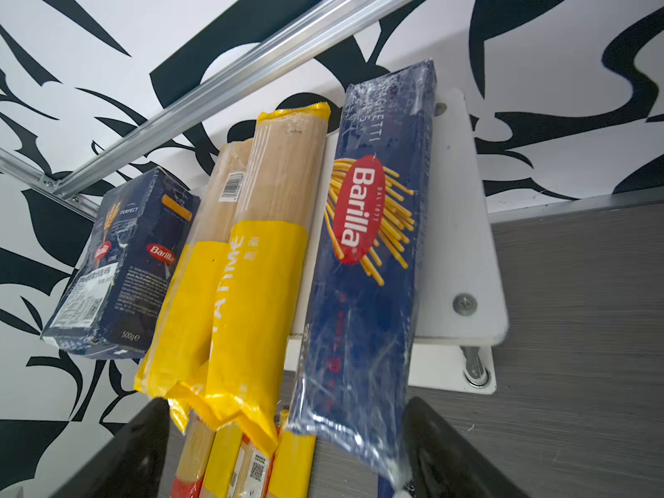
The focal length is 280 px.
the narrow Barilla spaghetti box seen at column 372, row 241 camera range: 18.3 cm.
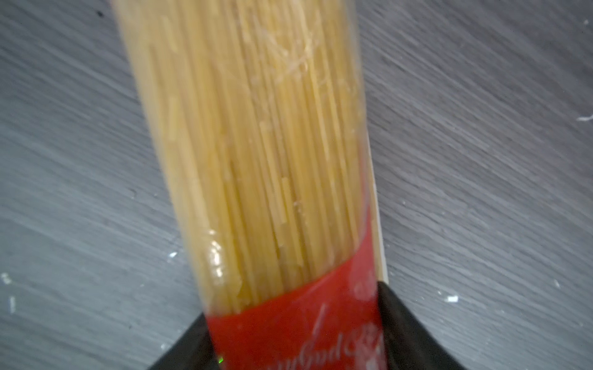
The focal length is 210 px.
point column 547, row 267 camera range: 10.2 cm.
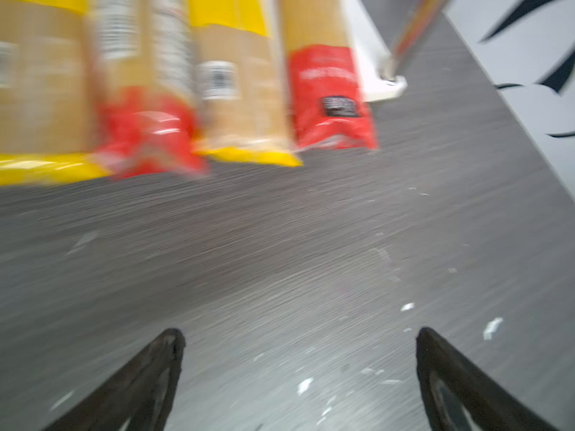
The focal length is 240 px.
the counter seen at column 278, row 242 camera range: 26.7 cm.
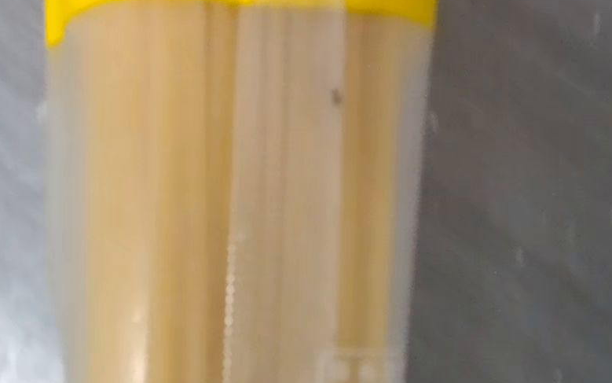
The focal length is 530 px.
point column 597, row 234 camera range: 12.0 cm.
